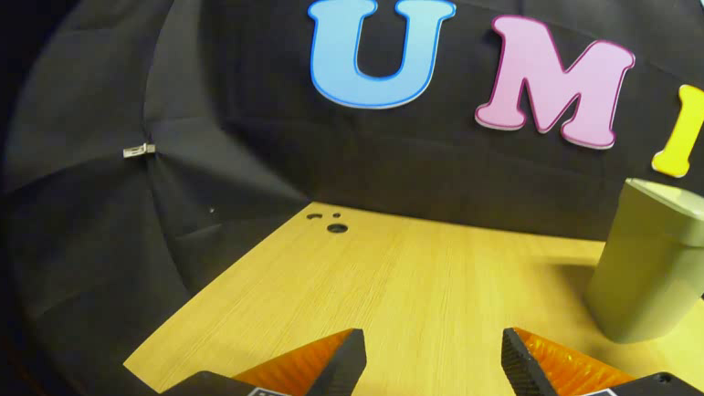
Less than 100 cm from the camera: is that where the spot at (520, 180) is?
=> yep
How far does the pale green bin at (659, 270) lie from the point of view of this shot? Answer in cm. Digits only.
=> 23
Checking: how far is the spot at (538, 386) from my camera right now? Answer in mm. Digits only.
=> 72
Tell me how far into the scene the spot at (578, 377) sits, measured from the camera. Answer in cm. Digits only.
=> 7
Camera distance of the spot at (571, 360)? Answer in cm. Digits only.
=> 8
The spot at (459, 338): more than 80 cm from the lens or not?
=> nope
